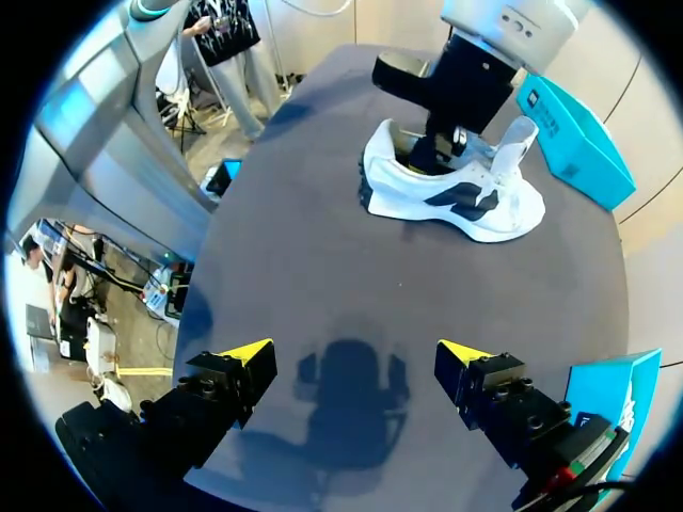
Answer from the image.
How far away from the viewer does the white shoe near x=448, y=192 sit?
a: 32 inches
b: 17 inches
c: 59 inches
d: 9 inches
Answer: d: 9 inches
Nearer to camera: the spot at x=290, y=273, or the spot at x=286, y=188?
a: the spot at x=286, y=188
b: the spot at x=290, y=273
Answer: b: the spot at x=290, y=273
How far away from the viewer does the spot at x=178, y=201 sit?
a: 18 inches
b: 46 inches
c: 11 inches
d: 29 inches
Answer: a: 18 inches
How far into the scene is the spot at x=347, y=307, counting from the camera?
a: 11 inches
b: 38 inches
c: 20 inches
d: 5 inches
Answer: a: 11 inches
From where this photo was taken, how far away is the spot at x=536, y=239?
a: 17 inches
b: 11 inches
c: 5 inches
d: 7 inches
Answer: b: 11 inches
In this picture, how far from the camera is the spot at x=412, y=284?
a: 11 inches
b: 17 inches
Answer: a: 11 inches
